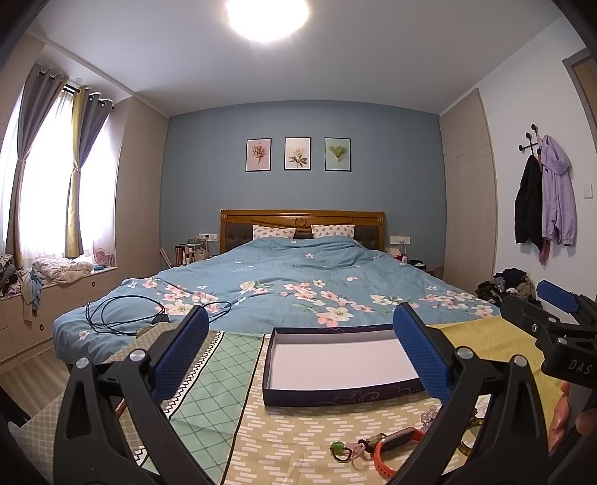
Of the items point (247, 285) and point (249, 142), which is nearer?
point (247, 285)

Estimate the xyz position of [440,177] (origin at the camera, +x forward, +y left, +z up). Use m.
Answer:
(2.402, -1.736, 0.785)

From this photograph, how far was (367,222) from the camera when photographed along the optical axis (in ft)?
7.878

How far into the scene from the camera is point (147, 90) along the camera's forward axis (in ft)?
5.649

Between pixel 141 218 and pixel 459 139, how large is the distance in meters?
3.805

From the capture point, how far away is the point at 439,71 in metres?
1.453

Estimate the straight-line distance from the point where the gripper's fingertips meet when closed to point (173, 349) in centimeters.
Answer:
7.7

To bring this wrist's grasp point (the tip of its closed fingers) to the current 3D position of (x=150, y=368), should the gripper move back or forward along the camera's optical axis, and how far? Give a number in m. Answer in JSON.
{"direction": "back", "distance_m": 0.074}

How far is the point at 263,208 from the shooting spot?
2.534 metres

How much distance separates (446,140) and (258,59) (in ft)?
7.690

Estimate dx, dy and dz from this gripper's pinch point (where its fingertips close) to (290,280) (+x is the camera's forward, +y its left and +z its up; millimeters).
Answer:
(895, 46, -142)

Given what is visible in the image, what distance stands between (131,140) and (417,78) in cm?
312.5

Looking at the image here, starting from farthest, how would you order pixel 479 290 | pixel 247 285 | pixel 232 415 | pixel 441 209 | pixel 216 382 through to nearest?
pixel 441 209, pixel 479 290, pixel 247 285, pixel 216 382, pixel 232 415

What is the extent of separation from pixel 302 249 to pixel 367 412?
1.849m

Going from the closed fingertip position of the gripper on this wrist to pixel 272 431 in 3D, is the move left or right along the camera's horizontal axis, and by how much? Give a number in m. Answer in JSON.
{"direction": "left", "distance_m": 0.032}

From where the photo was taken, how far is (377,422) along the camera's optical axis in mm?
202

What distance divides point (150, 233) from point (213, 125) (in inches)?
61.83

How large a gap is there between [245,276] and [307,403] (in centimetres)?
94.2

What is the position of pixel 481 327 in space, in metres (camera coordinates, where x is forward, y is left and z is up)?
(0.392, -0.431, -0.206)

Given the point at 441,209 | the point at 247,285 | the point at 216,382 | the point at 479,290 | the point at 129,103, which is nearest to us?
the point at 216,382

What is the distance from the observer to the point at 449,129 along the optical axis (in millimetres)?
2125

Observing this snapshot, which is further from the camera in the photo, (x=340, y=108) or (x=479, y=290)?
(x=340, y=108)

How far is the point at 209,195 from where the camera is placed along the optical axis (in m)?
2.554

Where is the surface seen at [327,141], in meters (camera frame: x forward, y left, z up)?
(2.449, -0.305, 1.131)

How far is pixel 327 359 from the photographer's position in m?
0.358

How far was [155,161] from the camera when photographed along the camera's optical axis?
2.379m
